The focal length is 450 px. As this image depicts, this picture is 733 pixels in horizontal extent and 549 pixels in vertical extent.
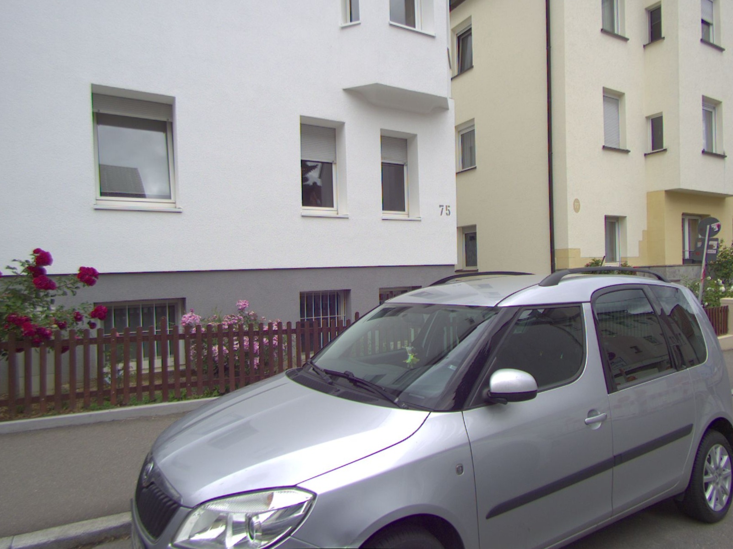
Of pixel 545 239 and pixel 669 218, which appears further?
pixel 669 218

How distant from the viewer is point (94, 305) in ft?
20.2

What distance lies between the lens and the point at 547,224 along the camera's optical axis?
41.3ft

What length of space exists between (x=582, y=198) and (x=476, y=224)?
3.27 meters

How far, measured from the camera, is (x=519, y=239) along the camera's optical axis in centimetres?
1350

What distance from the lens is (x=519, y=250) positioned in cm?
1350

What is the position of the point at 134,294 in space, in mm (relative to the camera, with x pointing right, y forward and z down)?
(-3250, 6194, 268)

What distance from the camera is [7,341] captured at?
406 cm

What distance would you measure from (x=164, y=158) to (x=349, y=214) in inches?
122

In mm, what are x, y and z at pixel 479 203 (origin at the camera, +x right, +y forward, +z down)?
(3630, 14722, -2197)

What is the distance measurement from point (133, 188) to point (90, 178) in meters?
0.70

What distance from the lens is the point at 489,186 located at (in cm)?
1440

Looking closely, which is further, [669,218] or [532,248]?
[669,218]

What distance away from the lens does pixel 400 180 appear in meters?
9.26

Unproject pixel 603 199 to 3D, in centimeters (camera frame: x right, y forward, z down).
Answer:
(672, 1316, -204)

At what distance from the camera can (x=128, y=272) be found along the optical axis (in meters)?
6.16

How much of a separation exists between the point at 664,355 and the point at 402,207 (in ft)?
21.2

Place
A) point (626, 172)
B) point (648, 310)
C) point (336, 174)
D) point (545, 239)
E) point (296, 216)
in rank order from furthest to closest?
1. point (626, 172)
2. point (545, 239)
3. point (336, 174)
4. point (296, 216)
5. point (648, 310)

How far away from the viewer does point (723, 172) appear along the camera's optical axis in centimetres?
1510

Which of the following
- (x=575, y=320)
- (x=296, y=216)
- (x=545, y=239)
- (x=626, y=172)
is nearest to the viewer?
(x=575, y=320)

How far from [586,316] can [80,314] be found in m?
5.45

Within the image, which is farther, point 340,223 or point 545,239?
point 545,239

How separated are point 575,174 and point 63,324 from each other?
482 inches
